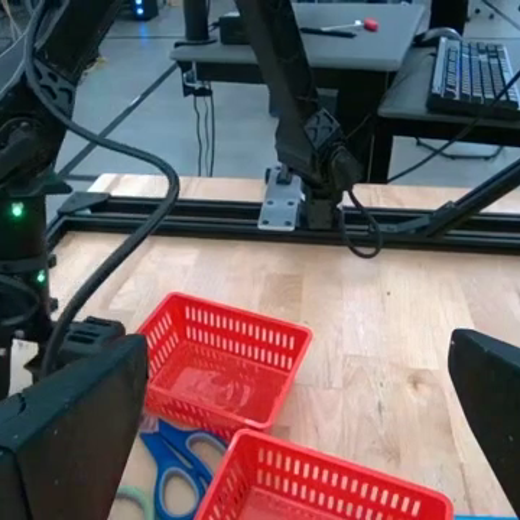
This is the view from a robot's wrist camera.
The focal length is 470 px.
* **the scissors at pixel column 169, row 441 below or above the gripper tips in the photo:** below
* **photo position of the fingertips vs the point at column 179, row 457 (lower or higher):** higher
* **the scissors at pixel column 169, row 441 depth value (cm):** 40.0
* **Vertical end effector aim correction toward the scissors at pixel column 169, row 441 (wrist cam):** down
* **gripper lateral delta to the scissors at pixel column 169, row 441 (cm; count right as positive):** -8.2
